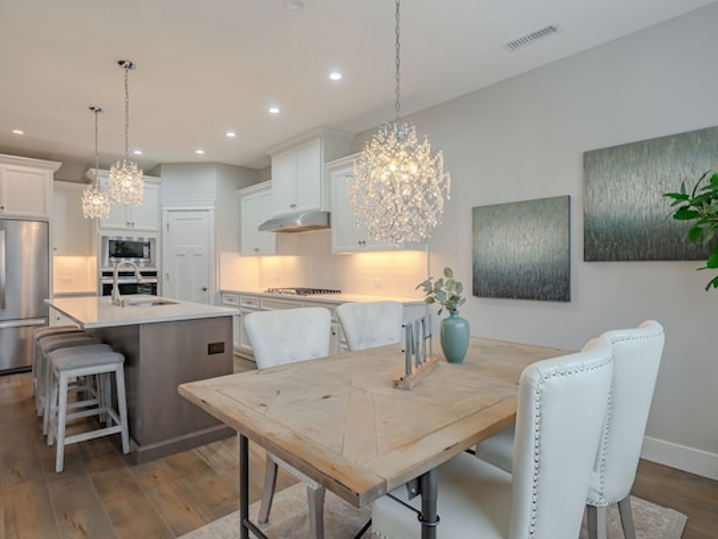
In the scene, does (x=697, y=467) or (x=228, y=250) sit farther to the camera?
(x=228, y=250)

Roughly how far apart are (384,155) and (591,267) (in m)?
1.79

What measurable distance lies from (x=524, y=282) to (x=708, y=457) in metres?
1.46

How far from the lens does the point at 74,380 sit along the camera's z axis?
4.43 metres

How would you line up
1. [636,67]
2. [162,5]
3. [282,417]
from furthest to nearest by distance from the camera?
[636,67] > [162,5] > [282,417]

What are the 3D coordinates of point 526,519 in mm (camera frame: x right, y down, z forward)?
(426, 640, 1084)

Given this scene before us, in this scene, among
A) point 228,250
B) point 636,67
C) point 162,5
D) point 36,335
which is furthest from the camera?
point 228,250

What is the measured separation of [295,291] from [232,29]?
9.85ft

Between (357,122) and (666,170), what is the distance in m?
2.74

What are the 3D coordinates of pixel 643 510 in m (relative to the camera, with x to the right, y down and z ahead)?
(1.46, 1.24, 2.21)

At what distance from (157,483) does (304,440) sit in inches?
72.4

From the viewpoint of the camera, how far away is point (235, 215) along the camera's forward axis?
608 centimetres

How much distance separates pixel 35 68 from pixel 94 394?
2.67 metres

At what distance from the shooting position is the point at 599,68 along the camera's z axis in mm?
2907

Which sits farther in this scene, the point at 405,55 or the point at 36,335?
the point at 36,335

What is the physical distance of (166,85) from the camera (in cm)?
334

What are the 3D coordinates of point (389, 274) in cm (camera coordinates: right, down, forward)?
(31, 5, 435)

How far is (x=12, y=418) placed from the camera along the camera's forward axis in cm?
330

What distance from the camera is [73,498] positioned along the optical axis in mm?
2203

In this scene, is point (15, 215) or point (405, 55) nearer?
point (405, 55)

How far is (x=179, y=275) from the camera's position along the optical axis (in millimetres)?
5825

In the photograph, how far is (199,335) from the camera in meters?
2.93

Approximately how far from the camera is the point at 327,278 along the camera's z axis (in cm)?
514
